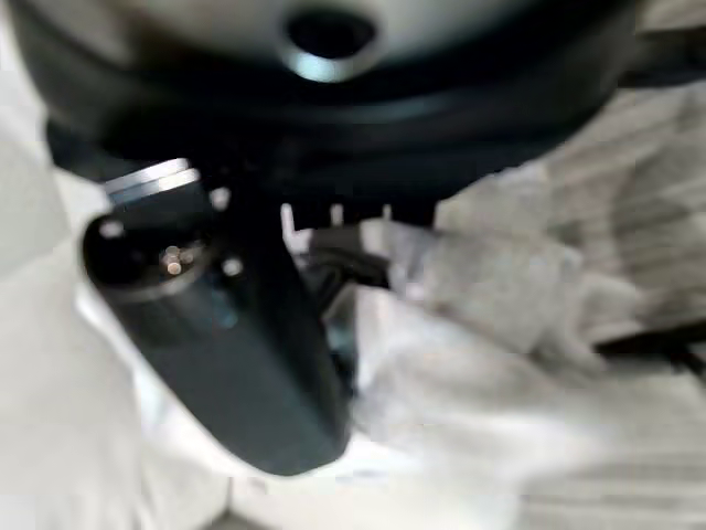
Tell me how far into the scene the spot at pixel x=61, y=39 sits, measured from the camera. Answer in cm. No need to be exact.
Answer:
I'd say 5 centimeters.
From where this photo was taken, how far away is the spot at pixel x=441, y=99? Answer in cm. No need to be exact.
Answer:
About 6 centimeters.
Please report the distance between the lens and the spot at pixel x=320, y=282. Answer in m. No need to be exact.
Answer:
That's 0.11 meters.
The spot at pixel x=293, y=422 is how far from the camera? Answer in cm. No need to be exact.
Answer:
That's 8 centimeters.
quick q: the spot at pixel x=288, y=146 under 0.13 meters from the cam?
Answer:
yes
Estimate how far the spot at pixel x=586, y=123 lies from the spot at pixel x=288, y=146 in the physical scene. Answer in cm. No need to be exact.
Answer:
About 7 centimeters apart.
